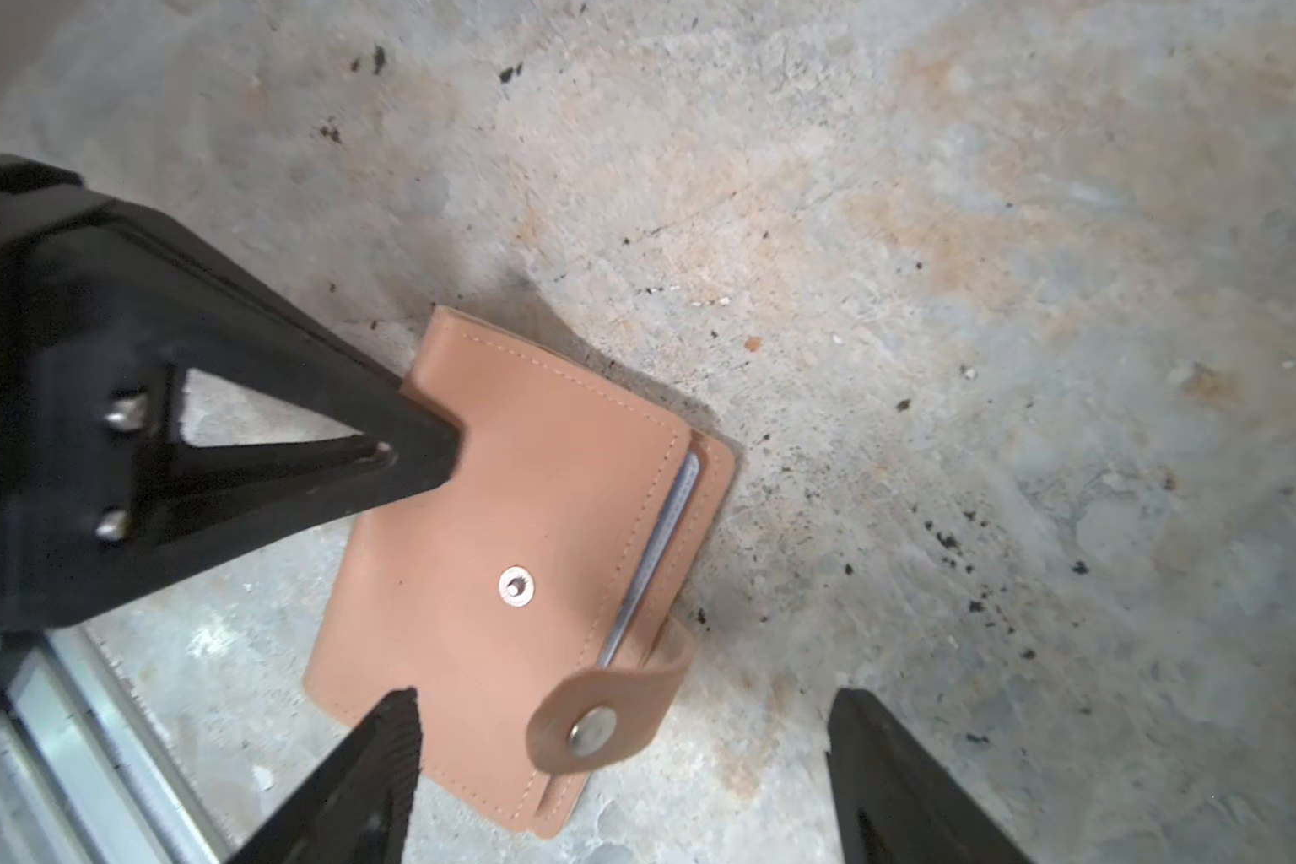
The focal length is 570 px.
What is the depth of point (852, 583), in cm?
13.1
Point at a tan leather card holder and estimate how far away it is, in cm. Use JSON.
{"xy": [484, 573], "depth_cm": 14.1}
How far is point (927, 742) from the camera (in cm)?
12.5
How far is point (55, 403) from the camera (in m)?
0.095
